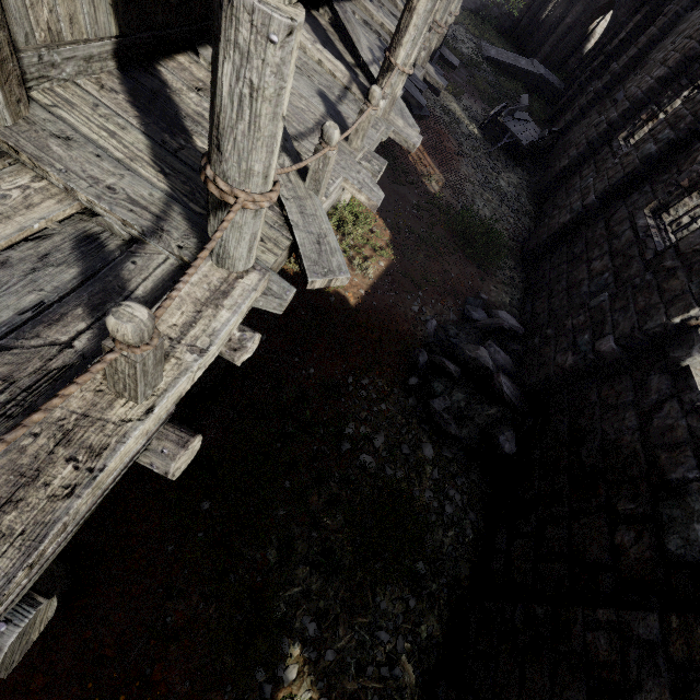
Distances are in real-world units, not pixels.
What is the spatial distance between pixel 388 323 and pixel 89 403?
5221mm

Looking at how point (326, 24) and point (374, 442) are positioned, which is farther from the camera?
point (326, 24)

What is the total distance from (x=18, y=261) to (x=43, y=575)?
2093 mm

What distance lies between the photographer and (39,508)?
1.72 m

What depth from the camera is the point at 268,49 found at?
1.73 metres

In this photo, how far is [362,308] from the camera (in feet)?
21.5

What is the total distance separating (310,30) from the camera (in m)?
6.19

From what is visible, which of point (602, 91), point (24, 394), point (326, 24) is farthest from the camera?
point (602, 91)

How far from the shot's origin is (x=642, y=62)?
12820mm

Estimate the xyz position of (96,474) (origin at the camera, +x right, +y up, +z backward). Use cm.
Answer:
(-135, -66, -186)

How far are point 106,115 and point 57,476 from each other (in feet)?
10.2

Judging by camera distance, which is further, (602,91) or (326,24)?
(602,91)

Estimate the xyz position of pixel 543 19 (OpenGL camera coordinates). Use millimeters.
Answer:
(13298, 22791, -24109)

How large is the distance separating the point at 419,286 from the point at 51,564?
6.84 metres

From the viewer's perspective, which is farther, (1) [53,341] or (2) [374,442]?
(2) [374,442]

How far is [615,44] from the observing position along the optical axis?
16484 mm

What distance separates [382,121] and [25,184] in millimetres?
5009

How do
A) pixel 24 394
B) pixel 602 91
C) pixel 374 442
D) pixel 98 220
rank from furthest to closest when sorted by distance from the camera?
1. pixel 602 91
2. pixel 374 442
3. pixel 98 220
4. pixel 24 394

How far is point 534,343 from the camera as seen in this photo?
6848 millimetres

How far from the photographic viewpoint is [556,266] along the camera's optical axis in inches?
344

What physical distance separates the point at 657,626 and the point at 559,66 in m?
37.5

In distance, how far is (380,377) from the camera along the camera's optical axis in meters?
5.95

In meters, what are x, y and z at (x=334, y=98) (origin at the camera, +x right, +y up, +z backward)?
(-0.24, 3.82, -5.33)
